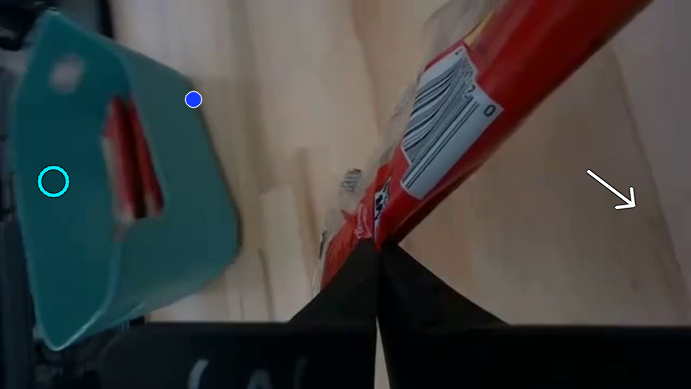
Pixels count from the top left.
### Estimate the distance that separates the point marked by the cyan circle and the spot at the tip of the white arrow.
~0.512 m

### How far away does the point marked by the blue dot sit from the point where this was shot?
~0.386 m

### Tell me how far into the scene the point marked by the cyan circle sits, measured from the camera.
~0.381 m

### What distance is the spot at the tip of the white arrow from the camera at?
~0.172 m

